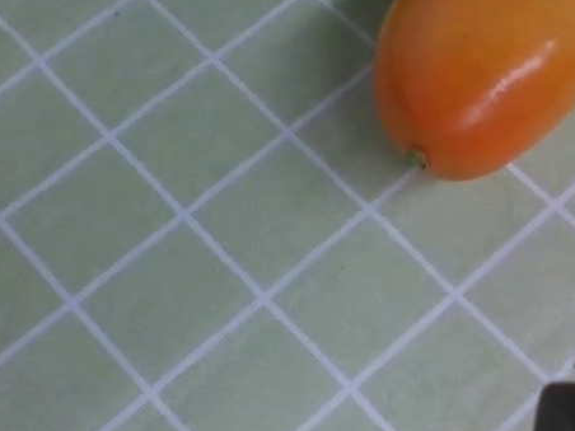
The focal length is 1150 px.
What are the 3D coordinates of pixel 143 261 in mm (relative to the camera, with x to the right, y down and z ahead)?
(-48, 15, 379)

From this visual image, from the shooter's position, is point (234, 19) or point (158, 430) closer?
point (158, 430)

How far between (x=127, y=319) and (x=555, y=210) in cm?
15.0

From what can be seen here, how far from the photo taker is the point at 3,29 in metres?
0.414

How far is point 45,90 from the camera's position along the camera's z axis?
15.91 inches

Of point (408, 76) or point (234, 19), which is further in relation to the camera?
point (234, 19)

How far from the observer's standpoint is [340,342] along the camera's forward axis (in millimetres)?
373

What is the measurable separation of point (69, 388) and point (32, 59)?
126 millimetres

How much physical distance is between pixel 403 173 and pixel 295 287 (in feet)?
0.192

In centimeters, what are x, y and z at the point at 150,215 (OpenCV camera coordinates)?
(-4.6, 0.0, 38.6)

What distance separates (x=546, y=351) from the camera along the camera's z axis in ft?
1.245

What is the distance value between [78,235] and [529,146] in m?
0.150

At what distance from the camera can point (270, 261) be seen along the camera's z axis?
1.258 ft

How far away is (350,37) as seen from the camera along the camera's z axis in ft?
1.400

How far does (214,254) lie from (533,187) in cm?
11.3

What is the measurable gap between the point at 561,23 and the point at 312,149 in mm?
92

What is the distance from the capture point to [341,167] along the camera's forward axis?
15.84 inches

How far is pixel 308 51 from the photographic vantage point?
423 millimetres

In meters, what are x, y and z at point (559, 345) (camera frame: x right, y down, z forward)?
(0.086, 0.041, 0.381)

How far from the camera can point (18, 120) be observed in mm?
398
